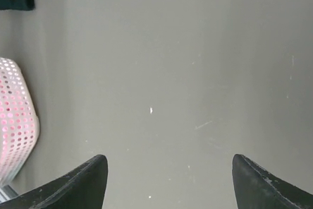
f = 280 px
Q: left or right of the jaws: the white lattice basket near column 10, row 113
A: left
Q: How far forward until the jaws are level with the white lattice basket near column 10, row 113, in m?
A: 0.241 m
